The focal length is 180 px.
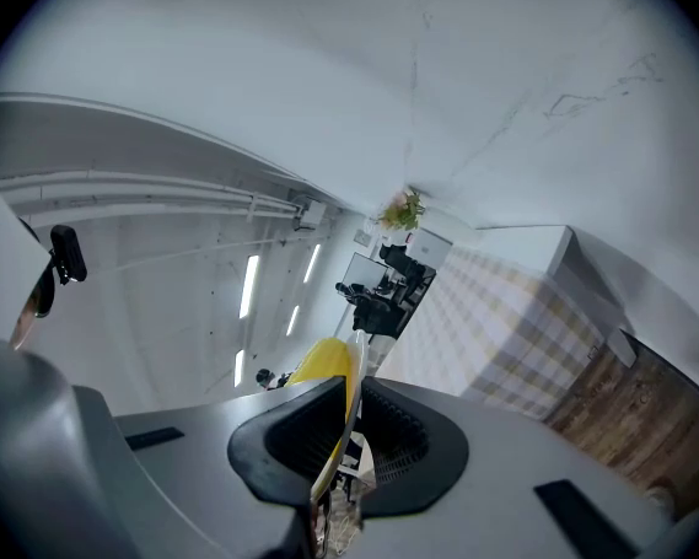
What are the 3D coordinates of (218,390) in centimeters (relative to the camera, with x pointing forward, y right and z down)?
(382.8, -348.0, 286.8)

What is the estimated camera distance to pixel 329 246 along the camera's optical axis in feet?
18.015

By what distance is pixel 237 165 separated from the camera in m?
2.315

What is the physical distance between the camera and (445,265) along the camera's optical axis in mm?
774

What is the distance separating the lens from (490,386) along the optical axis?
0.944ft

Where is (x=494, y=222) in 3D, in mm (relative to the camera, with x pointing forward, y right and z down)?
(453, 430, -172)

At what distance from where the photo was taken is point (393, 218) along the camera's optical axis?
58.9 cm

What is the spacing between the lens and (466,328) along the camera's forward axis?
410 millimetres

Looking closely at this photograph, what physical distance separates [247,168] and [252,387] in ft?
19.917

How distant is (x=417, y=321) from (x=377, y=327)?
48.40 inches

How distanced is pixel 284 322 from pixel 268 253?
8.661 ft

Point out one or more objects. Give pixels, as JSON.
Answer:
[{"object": "corn", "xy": [320, 360]}]

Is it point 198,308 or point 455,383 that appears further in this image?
point 198,308

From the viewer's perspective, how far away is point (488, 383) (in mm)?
288

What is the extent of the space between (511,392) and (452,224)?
0.511 m

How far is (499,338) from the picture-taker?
28.2cm

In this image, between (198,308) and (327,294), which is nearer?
(198,308)

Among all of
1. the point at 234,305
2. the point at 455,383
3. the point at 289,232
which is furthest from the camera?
the point at 289,232
